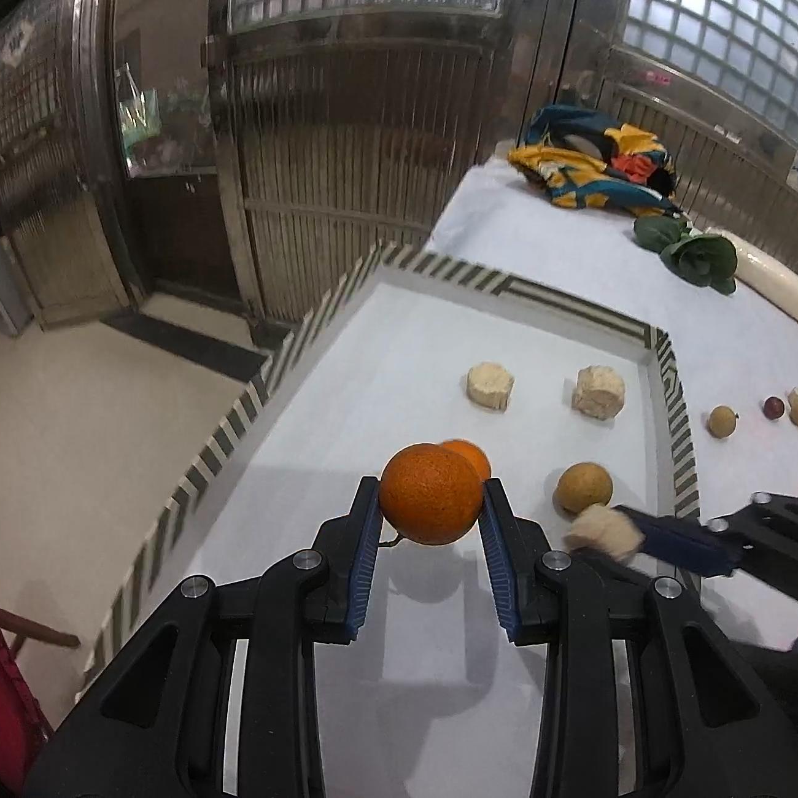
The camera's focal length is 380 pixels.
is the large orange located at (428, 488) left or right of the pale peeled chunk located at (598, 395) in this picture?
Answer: left
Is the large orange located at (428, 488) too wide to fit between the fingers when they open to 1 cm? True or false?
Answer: True.
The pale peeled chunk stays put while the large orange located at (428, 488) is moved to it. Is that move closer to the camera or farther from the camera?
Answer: farther
